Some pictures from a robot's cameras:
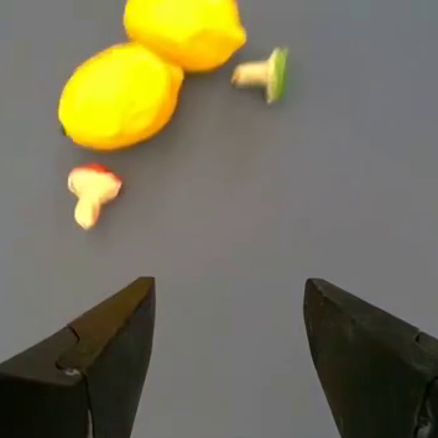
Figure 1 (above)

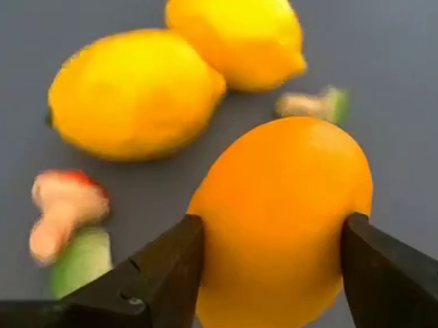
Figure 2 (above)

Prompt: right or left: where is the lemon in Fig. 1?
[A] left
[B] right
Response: A

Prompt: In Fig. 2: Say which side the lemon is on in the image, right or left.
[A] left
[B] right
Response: A

